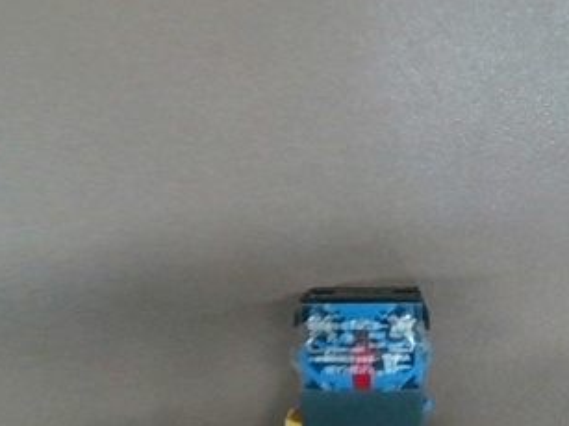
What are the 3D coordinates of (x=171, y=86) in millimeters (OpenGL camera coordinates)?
(-33, 37, -216)

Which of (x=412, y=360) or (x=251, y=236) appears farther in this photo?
(x=251, y=236)

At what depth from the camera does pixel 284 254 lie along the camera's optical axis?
0.21 meters

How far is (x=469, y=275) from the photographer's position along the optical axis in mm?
206

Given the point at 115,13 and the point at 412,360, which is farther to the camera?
the point at 115,13

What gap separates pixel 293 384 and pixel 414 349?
0.05 metres

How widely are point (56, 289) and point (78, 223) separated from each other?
0.071 feet

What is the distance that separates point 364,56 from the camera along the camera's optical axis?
0.678 ft

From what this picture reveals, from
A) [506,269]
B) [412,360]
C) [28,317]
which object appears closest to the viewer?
[412,360]

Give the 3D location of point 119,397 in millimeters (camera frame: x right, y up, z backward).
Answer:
(-50, -57, -224)

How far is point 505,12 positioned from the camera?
20.0 cm

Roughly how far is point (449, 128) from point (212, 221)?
2.95 inches

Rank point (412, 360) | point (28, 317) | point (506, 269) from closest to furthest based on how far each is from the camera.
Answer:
point (412, 360) → point (506, 269) → point (28, 317)

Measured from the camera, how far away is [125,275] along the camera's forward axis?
0.726 ft

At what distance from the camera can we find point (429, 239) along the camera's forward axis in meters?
0.21

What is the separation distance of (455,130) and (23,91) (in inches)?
5.08

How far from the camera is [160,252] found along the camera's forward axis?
0.22 m

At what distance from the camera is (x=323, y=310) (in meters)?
0.19

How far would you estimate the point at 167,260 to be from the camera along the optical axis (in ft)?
0.72

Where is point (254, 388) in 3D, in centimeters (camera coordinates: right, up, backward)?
(-0.9, -5.3, -21.8)

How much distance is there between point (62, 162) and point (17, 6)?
0.05 meters

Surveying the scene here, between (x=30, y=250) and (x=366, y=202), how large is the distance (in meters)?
0.10
